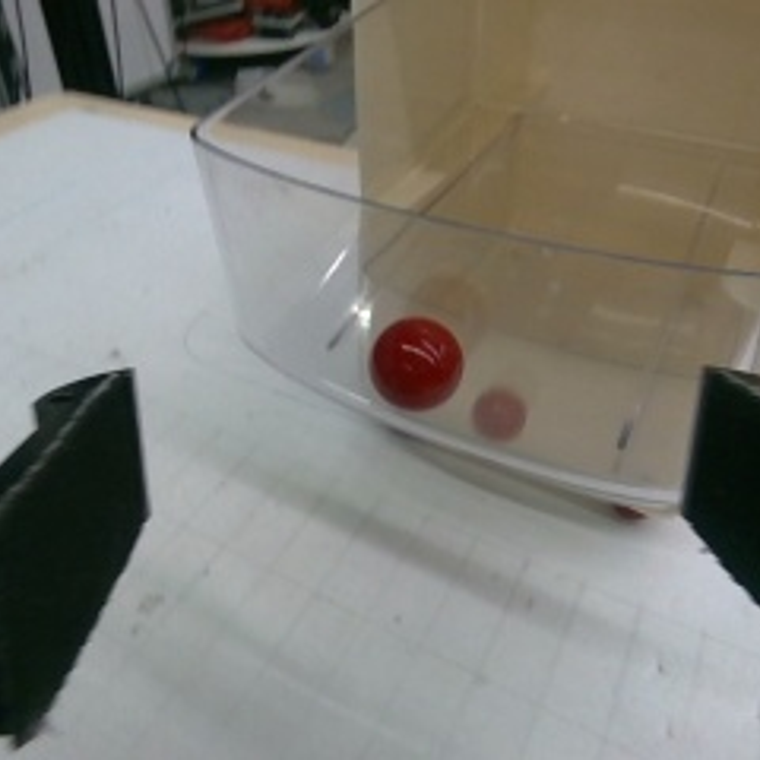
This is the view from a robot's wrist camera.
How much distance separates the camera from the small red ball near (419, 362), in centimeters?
12.0

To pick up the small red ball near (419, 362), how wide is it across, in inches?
0.6

